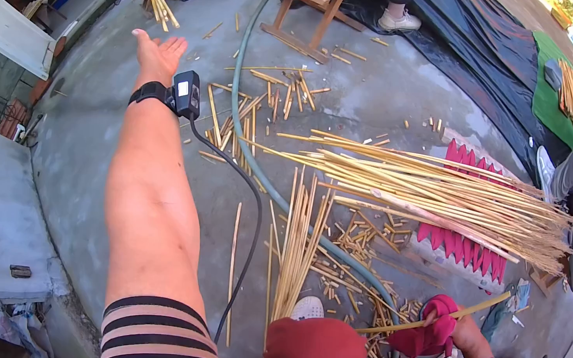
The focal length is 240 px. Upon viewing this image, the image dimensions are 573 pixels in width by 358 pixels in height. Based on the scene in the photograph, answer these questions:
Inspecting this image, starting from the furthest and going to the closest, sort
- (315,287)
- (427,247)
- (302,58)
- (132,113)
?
(302,58)
(315,287)
(427,247)
(132,113)

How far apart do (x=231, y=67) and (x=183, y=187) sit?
2.395 feet

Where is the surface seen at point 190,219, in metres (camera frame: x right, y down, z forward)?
(-0.095, 0.040, 0.224)

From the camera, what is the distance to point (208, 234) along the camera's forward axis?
0.700 meters

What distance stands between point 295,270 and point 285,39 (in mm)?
835

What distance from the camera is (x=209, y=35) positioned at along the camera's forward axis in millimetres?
905

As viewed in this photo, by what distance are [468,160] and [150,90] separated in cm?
57.1

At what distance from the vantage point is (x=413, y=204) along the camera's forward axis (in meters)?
0.365

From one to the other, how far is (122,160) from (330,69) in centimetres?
77.8

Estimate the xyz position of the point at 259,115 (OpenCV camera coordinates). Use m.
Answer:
(-0.085, -0.208, 0.767)

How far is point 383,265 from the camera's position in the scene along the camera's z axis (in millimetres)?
625

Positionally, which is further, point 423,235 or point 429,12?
point 429,12

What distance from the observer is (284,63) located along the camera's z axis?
0.816 meters

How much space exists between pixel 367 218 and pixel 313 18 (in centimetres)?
84.9

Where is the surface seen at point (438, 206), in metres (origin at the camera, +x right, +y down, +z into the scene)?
(0.274, 0.047, 0.368)

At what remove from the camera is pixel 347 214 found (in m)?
0.667

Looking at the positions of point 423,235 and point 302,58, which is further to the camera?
point 302,58

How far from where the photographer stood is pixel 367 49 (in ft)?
2.618

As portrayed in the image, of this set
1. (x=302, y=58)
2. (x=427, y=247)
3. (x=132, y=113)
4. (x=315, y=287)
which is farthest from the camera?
(x=302, y=58)

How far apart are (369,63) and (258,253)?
764 mm

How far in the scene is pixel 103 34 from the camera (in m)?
1.144

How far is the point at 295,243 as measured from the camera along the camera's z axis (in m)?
0.652

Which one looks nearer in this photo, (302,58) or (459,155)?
(459,155)
